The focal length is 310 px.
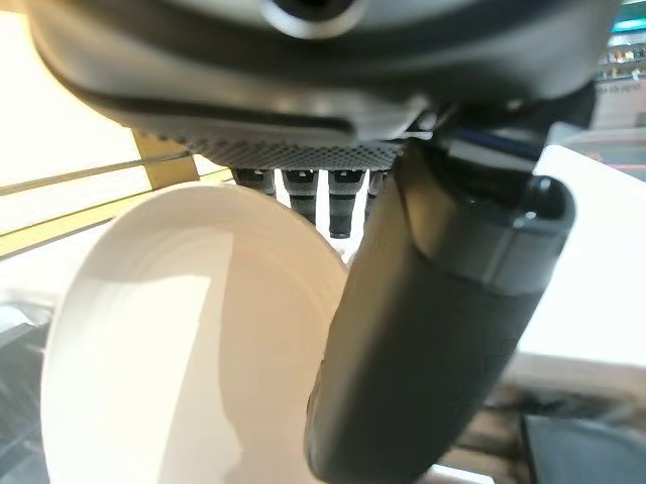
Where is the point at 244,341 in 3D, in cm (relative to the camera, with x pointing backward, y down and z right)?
(-15.1, 4.1, -4.5)

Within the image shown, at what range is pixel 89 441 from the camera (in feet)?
0.520

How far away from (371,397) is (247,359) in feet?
0.339

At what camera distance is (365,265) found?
0.059 meters

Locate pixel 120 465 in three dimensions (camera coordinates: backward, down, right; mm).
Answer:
(-159, 107, -111)

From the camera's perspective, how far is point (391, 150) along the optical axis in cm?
6.7

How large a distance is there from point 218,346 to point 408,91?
0.147m

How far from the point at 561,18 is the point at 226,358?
6.45 inches

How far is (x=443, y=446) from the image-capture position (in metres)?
0.066

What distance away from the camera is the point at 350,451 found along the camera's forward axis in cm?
7.0

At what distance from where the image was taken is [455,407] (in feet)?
0.198

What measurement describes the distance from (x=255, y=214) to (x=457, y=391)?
10.2cm

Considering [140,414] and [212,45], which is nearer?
[212,45]

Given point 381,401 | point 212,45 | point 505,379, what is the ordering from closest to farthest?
point 212,45 → point 381,401 → point 505,379

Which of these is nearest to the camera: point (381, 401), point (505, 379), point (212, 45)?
point (212, 45)

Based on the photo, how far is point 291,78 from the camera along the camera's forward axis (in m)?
0.046

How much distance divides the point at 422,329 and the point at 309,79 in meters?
0.045

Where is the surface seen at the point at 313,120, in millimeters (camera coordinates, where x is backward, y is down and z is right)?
(-53, -24, -4)

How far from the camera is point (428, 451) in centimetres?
6.7

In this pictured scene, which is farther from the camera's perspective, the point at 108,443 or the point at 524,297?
the point at 108,443

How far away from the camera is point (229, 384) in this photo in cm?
15.2

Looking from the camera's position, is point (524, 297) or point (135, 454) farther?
point (135, 454)

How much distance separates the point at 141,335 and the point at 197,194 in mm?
84
